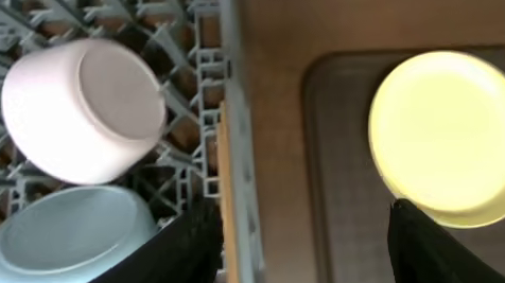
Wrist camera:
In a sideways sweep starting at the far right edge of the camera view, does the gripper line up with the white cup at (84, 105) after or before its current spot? after
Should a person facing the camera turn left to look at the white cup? no
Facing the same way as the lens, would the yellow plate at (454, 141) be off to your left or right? right
